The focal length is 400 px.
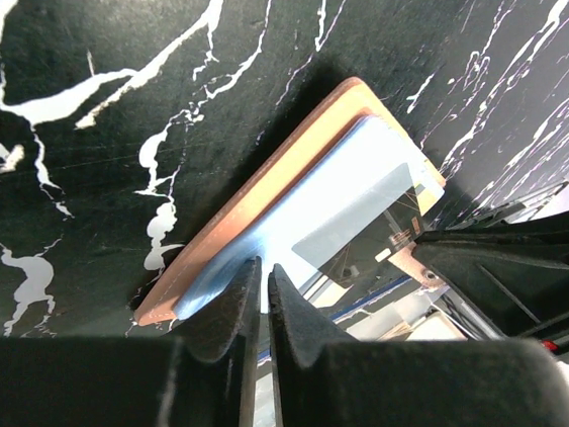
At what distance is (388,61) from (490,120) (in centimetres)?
12.7

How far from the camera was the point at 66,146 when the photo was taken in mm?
74

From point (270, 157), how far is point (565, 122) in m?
0.34

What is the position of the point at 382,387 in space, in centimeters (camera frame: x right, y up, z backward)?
(0.8, -1.4, -3.1)

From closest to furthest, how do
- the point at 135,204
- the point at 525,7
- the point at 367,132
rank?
the point at 135,204
the point at 367,132
the point at 525,7

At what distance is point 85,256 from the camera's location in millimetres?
98

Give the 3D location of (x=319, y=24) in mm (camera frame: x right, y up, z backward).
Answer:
(8, 44, -92)

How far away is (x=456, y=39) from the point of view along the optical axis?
0.13 m

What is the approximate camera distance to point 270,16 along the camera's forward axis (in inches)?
3.23

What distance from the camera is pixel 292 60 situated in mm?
95

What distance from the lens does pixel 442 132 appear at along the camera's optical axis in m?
0.19

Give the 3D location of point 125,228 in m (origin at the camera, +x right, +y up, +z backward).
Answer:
(-0.041, -0.004, -0.100)

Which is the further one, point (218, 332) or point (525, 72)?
point (525, 72)

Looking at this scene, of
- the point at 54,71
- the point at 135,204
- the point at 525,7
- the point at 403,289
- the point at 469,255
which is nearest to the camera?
the point at 54,71

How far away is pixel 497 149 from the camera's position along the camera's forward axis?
0.27 m

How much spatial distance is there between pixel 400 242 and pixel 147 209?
15.7cm

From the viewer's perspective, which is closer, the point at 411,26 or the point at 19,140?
the point at 19,140

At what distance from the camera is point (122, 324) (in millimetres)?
133

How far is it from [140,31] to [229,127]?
0.112ft

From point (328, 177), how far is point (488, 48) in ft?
0.28

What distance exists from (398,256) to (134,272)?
17.7 cm

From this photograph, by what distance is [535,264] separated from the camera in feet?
0.72

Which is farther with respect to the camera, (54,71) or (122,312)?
(122,312)
